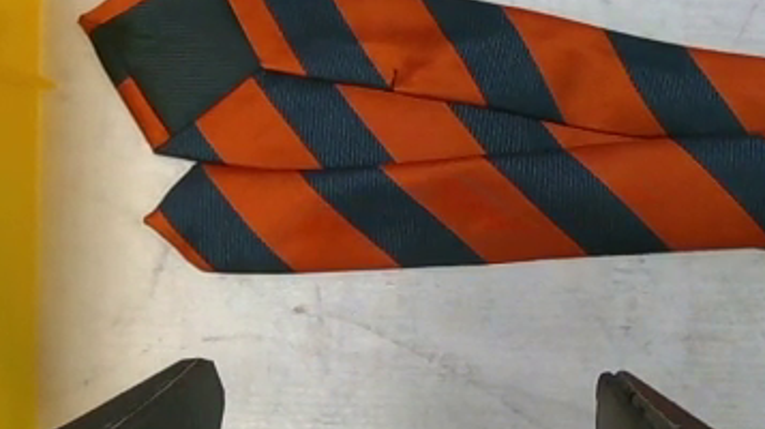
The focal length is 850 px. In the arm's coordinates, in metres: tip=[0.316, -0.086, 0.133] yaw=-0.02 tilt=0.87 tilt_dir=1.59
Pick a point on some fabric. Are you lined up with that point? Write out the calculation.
Fabric: pixel (367, 121)
Spot straight below the gripper: (441, 337)
Gap right in the image ≈ -0.023 m
Gap up in the image ≈ 0.068 m
Image right, in the arm's axes = (cos(yaw), sin(yaw)) = (cos(-0.02), sin(-0.02)) = (1.000, -0.020)
Image up, in the arm's axes = (-sin(yaw), cos(yaw)) = (0.020, 1.000)
Move = gap right · image right + gap up · image up = -0.023 · (1.000, -0.020) + 0.068 · (0.020, 1.000) = (-0.022, 0.068) m
New position = tip + move = (0.316, -0.086) + (-0.022, 0.068) = (0.294, -0.018) m
Distance to move = √((-0.022)² + 0.068²) = 0.071 m
Lined up (within 0.02 m)? 0.071 ≥ 0.02, so no
